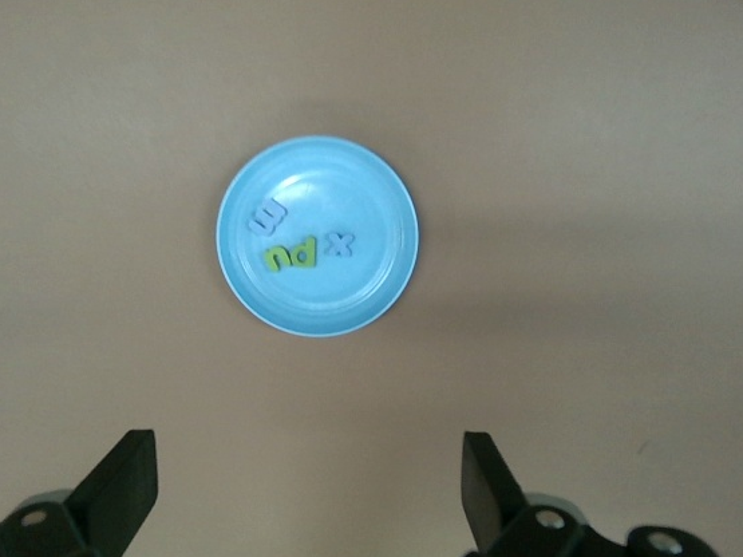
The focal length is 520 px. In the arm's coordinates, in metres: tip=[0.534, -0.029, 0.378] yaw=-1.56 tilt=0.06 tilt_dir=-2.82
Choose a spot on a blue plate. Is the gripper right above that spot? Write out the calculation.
Blue plate: at (317, 220)
Where the gripper would land: (325, 273)
Gap right in the picture ~ -0.006 m
Gap up in the picture ~ 0.055 m
Picture right, in the arm's axes = (cos(yaw), sin(yaw)) = (cos(-1.56), sin(-1.56)) = (0.011, -1.000)
Picture up, in the arm's axes = (-sin(yaw), cos(yaw)) = (1.000, 0.011)
Move = gap right * picture right + gap up * picture up = -0.006 * (0.011, -1.000) + 0.055 * (1.000, 0.011) = (0.055, 0.007) m
New position = tip + move = (0.534, -0.029) + (0.055, 0.007) = (0.589, -0.022) m
Distance to move = sqrt(0.055**2 + 0.007**2) = 0.055 m
Lined up (within 0.02 m)? 0.055 >= 0.02, so no
